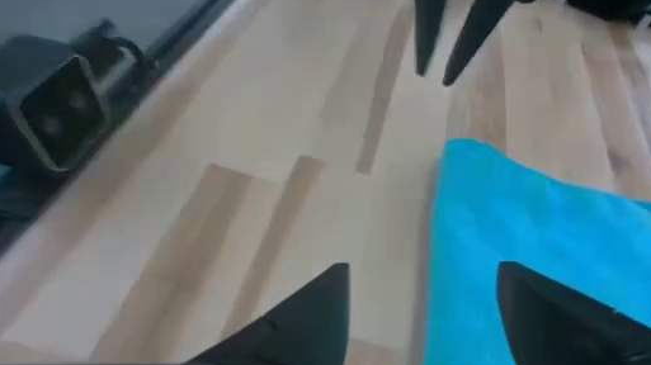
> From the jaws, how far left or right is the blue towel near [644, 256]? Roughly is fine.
Right by 6 in.
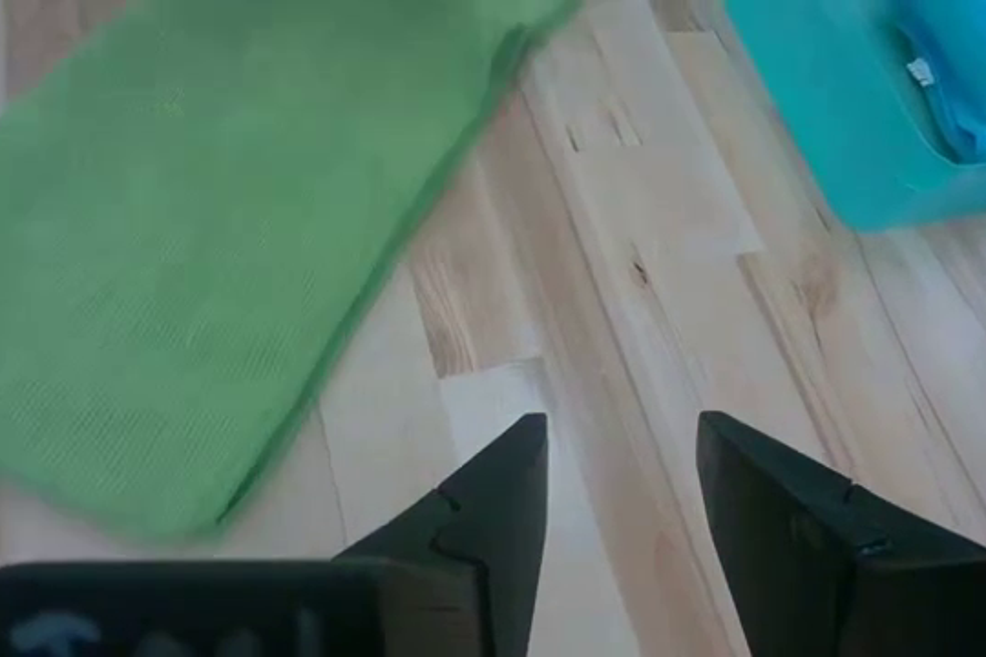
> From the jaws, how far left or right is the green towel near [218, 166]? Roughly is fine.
Left by 6 in.
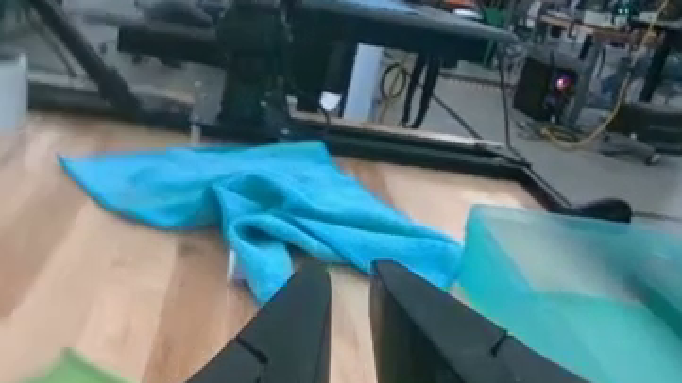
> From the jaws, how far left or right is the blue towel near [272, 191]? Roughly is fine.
Left by 1 in.
